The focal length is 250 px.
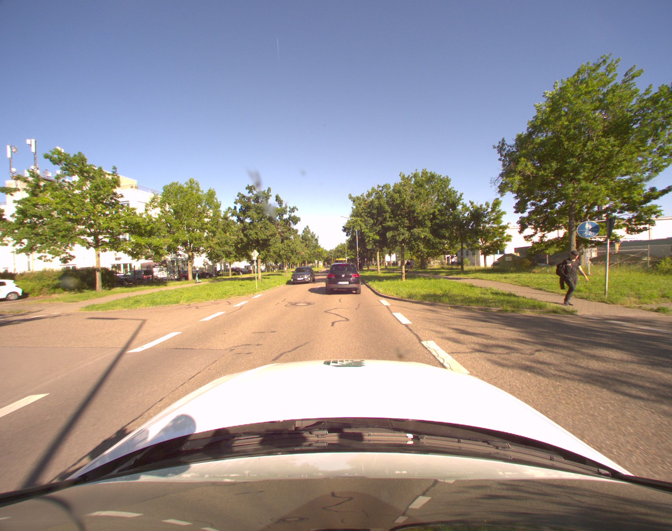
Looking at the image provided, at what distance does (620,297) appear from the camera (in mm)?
8660

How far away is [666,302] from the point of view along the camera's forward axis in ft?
26.5

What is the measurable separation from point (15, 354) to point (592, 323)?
12967 mm

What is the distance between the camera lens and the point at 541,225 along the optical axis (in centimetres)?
2111

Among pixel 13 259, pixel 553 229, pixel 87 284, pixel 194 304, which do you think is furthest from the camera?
pixel 13 259

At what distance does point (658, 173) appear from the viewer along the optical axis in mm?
10448

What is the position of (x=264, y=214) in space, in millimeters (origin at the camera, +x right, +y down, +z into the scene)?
(-7206, -4598, 23760)

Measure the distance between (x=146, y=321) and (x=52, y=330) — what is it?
246 cm

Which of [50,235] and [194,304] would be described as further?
[50,235]

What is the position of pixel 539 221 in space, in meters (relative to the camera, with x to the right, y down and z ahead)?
(14.40, -3.02, 18.21)

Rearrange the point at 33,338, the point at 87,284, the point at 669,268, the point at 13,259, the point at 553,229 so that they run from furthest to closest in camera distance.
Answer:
the point at 13,259, the point at 87,284, the point at 553,229, the point at 669,268, the point at 33,338

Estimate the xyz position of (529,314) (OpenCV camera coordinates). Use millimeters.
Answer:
(5572, 1457, 7407)

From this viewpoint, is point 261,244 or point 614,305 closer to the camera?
point 614,305

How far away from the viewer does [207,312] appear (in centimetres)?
967

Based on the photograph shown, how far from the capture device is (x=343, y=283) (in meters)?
12.1

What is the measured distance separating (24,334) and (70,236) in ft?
39.7

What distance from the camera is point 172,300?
12748 millimetres

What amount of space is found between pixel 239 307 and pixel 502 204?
3051 centimetres

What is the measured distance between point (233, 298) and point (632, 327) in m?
15.1

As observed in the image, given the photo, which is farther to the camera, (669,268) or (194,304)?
(669,268)

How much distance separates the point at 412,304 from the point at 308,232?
5339cm

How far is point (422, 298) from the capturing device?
33.0 feet

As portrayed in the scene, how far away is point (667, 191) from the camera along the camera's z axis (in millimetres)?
15526
